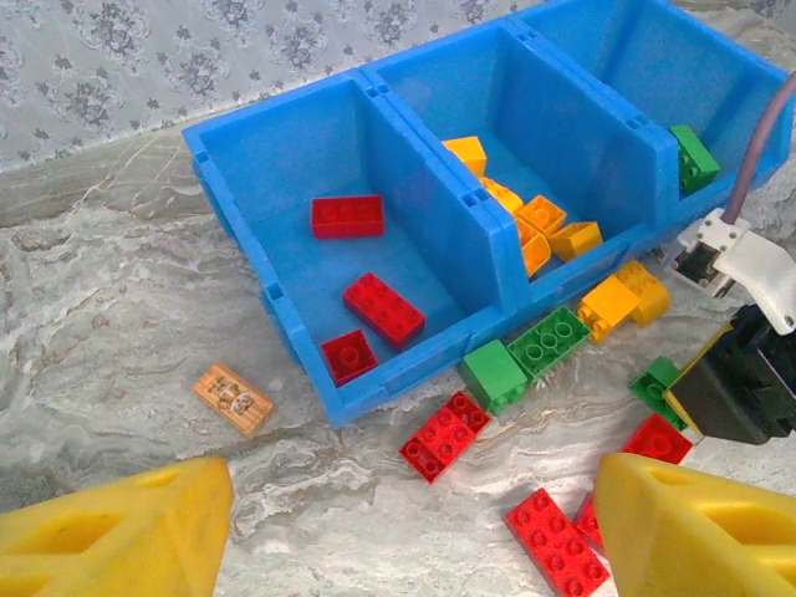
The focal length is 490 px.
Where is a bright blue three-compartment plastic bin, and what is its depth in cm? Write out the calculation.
Pixel: (570, 90)
Endpoints: (444, 37), (579, 293)
Size in pixels = √((579 − 444)² + (293 − 37)²) = 289 px
Actual size ≈ 25.3 cm
Distance from the camera = focal length × actual size / size in pixels = 490 × 25.3 / 289 = 42.9 cm
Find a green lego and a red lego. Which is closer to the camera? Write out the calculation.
Green lego: at (490, 372), depth ≈ 35.4 cm
Red lego: at (368, 297), depth ≈ 39.3 cm
Compare the depths: 35.4 < 39.3
Closer to the camera: green lego
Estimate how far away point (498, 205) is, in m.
0.329
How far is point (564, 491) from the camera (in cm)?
34.1
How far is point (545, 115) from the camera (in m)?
0.444
